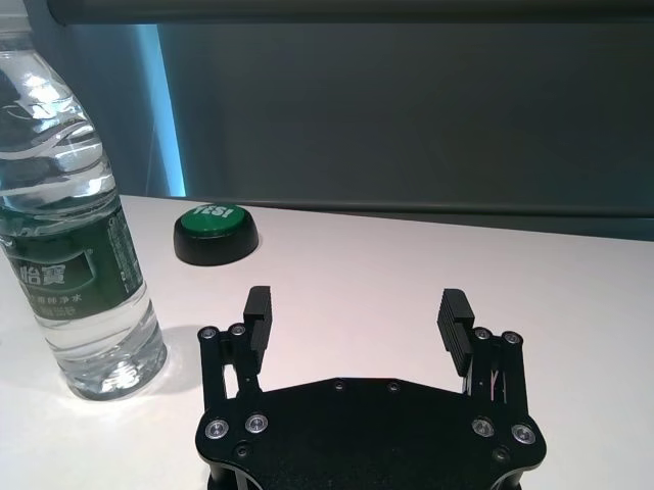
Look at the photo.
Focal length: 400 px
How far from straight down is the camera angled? 59 deg
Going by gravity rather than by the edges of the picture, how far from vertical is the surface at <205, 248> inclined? 16 deg
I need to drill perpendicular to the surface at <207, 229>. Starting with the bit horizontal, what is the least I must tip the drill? 77 deg
